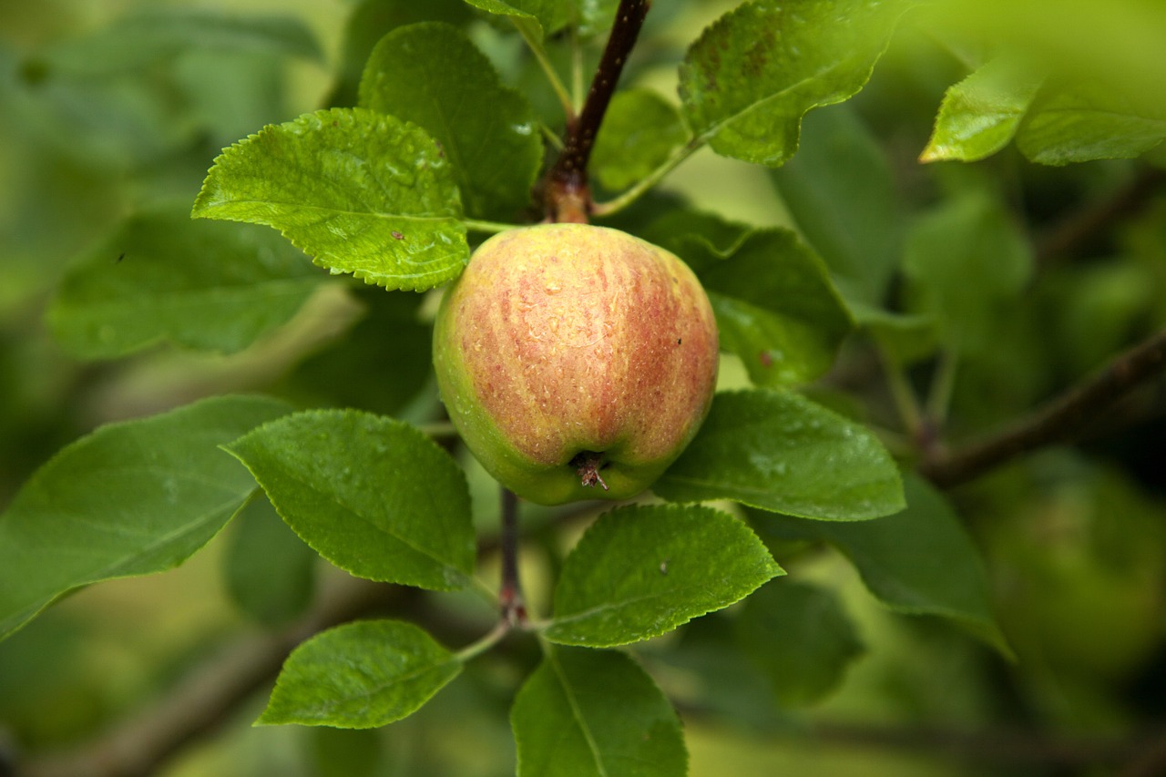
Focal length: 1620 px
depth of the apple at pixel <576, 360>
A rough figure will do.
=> approximately 358 mm
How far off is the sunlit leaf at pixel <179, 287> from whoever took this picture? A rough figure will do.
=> approximately 469 mm
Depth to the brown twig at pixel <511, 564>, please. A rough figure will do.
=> approximately 429 mm
